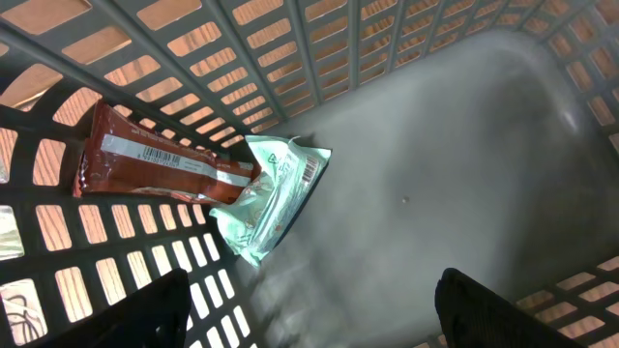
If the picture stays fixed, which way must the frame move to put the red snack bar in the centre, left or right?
Left
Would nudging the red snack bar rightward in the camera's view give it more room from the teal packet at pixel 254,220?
No
